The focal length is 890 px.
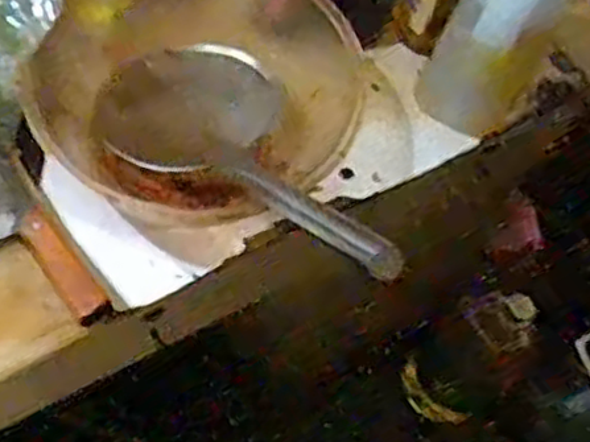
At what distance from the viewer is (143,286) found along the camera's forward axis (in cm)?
78.6

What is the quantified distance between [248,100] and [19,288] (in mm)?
283

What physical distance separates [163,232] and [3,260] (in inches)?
5.86

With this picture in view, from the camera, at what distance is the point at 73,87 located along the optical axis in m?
0.852

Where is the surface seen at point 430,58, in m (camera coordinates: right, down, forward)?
(0.135, -0.165, 0.936)

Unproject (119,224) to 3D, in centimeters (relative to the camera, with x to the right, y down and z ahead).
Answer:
(-16.4, 0.3, 80.9)

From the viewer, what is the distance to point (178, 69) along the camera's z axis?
2.812 ft

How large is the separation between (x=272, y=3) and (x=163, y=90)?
0.435 feet

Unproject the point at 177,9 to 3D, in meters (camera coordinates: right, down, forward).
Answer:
(-0.116, -0.205, 0.860)

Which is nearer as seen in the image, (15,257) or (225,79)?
(15,257)

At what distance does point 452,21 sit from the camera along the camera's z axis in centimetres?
90.0

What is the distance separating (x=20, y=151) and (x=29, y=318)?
0.528ft

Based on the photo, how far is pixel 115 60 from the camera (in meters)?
0.855

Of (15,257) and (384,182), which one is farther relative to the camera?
(384,182)

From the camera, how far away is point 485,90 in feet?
2.989

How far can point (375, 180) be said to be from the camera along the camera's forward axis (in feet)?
2.843

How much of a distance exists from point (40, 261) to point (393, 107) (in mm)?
388

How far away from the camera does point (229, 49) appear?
0.847 metres

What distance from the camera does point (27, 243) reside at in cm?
73.8

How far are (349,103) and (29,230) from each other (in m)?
0.317
